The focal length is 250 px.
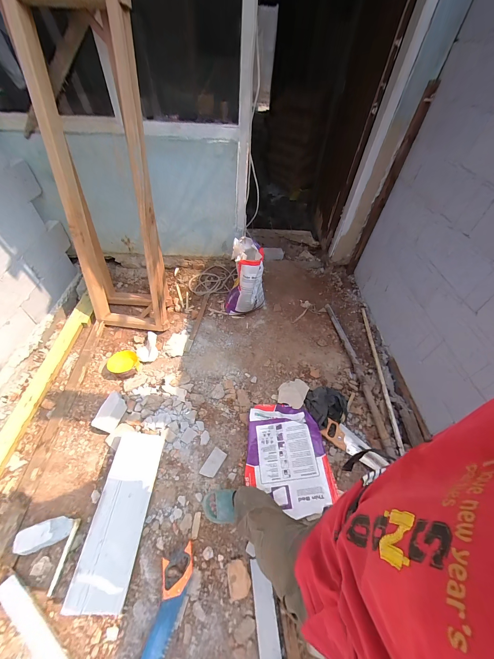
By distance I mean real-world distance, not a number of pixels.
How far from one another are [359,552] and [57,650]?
50.90 inches

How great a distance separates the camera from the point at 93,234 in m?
1.68

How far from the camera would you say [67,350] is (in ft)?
5.30

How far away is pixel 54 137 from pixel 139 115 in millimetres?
481

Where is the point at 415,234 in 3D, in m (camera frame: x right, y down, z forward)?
(0.978, -0.552, 1.436)

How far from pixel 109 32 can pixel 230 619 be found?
2.40 metres

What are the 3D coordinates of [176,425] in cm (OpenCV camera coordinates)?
(-38.0, 51.8, 133.5)

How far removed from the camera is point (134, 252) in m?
2.08

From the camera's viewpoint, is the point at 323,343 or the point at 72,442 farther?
the point at 323,343

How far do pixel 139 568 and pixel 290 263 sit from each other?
7.481 ft

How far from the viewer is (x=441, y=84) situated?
1327 millimetres

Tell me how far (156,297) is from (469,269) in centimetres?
168.7

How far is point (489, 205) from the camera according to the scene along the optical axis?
106.6 centimetres

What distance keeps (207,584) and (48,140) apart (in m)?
2.18

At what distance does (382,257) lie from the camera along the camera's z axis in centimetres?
174.1

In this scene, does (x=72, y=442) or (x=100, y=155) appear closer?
(x=72, y=442)

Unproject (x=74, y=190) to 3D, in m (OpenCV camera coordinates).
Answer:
(-1.003, -0.810, 1.439)

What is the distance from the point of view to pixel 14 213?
150.3 centimetres

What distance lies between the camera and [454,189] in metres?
1.28

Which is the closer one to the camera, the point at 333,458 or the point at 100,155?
the point at 333,458

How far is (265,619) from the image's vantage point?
0.91 meters
